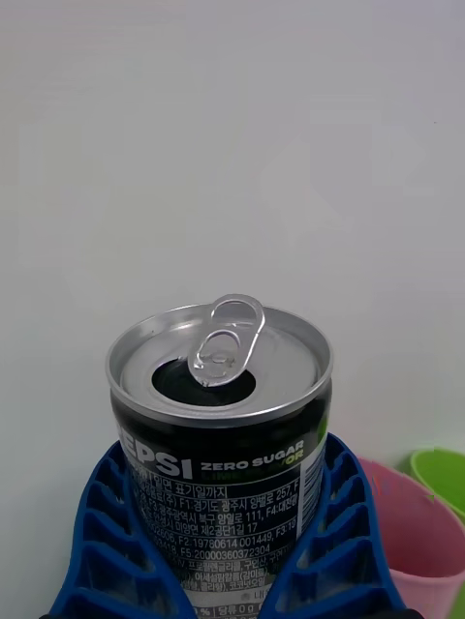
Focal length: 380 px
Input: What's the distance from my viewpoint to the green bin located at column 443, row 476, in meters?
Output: 0.465
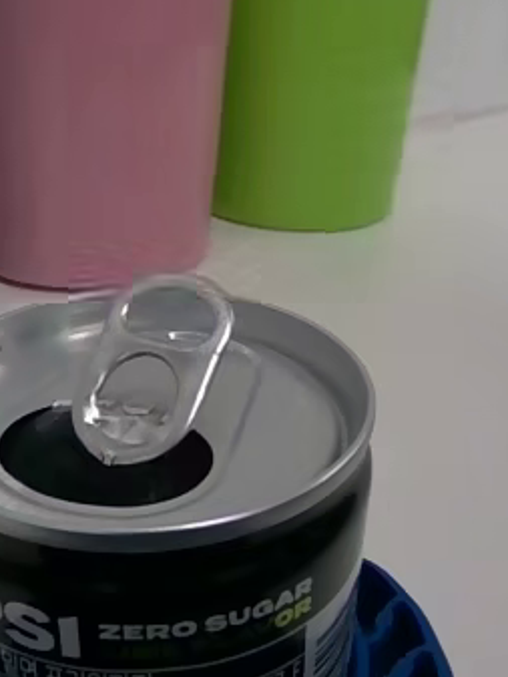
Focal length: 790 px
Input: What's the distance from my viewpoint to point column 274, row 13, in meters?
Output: 0.449
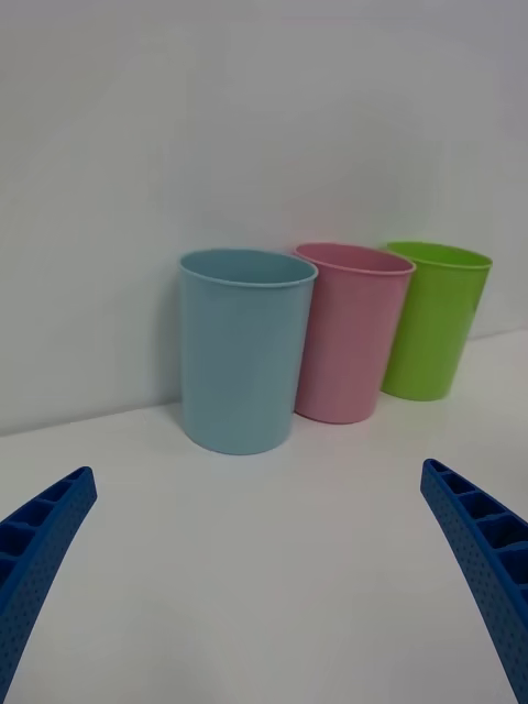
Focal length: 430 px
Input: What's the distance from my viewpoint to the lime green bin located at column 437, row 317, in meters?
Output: 0.629
